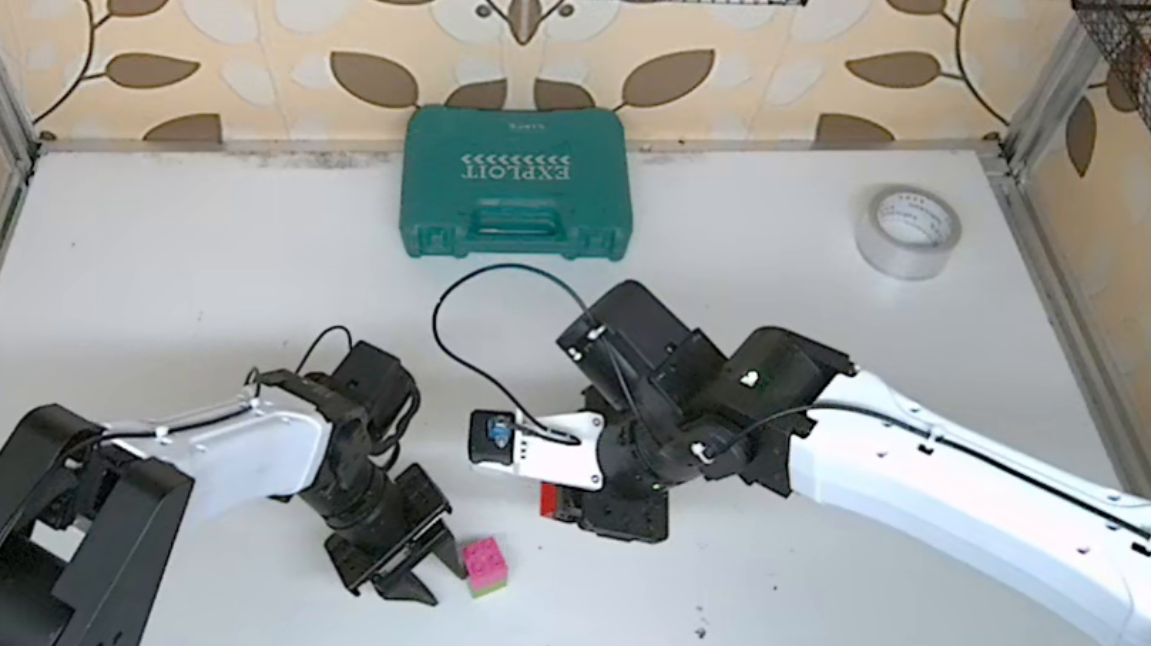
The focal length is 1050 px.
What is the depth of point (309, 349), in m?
0.82
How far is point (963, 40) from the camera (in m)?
1.15
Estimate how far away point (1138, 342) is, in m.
1.07
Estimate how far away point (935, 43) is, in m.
1.14
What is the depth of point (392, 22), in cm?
112.3
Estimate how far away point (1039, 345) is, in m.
1.08
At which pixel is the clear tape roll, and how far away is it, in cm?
(906, 231), 114.4 cm
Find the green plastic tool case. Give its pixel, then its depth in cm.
(476, 181), 114.2 cm
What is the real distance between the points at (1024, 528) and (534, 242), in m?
0.67
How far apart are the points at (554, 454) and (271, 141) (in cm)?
68.0
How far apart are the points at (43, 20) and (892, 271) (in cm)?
95.4
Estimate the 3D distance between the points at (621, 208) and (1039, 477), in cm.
65.9
